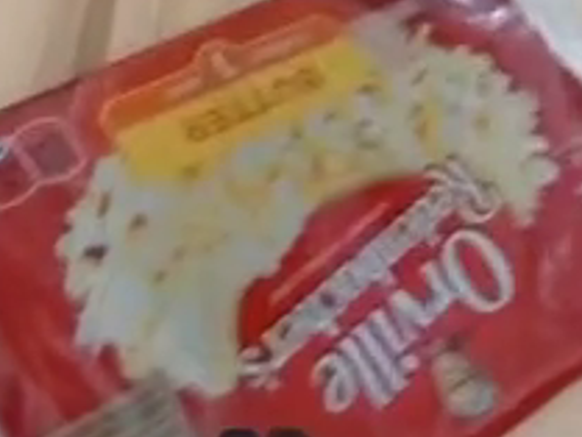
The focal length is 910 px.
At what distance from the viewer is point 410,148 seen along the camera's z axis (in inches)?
7.83

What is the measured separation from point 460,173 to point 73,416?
98 millimetres

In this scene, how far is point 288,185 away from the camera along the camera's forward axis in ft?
0.61

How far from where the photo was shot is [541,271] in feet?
0.64

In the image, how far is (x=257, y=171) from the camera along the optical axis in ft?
0.60

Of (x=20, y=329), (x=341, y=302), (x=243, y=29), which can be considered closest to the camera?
(x=20, y=329)

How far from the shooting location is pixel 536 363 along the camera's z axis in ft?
0.61

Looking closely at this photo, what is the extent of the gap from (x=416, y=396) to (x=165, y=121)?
2.89 inches

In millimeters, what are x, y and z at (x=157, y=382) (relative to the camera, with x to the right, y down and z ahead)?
(-24, 29, 157)

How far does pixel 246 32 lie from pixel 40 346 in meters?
0.09

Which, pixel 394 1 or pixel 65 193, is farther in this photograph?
pixel 394 1

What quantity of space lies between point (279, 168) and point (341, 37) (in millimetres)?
39

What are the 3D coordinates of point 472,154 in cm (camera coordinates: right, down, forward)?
(3.8, -1.3, 20.3)

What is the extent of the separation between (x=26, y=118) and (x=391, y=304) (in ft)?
0.26

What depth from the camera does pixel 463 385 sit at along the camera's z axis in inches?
6.98

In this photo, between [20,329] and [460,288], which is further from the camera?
[460,288]

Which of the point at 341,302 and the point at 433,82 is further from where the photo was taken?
the point at 433,82

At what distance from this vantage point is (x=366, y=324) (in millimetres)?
176

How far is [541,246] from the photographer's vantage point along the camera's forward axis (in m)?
0.20

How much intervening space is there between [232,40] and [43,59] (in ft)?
0.13

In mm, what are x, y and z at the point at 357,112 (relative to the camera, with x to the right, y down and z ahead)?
(14, -22, 199)

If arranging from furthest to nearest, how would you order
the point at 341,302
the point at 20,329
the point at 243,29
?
the point at 243,29
the point at 341,302
the point at 20,329

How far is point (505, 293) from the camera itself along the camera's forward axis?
0.622 ft
